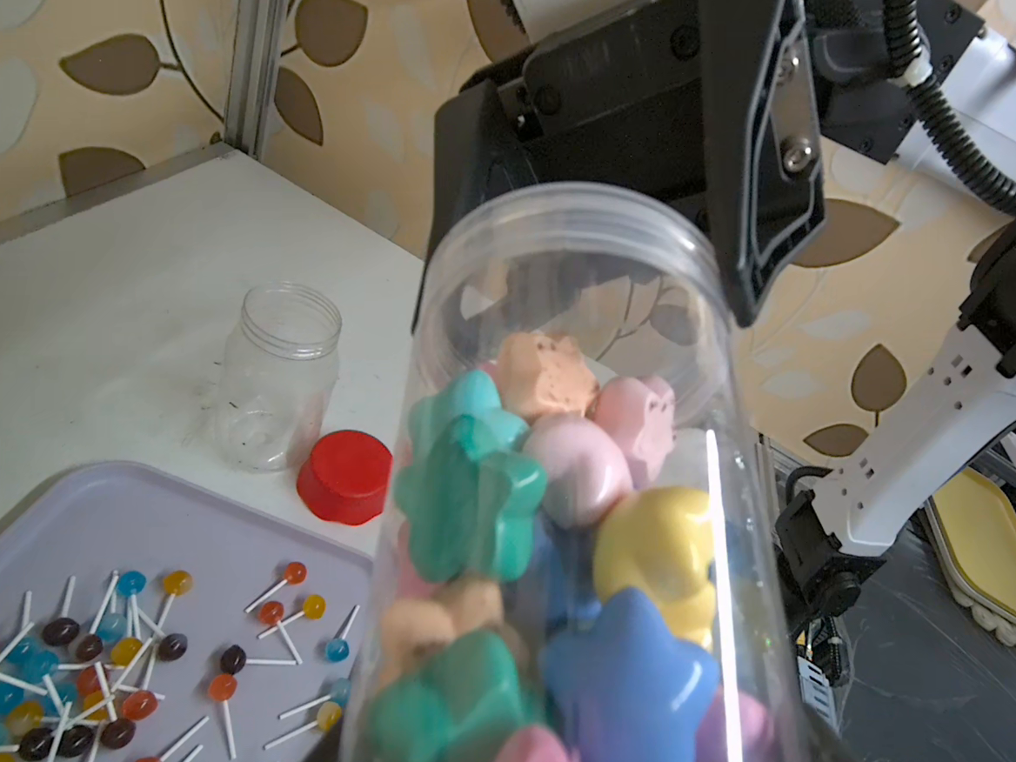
Would tapping the jar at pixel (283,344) from the left move it closer to the middle of the image?
yes
If the hand sits mid-frame, which side of it, left or right, has less room to spare because of the jar?
left
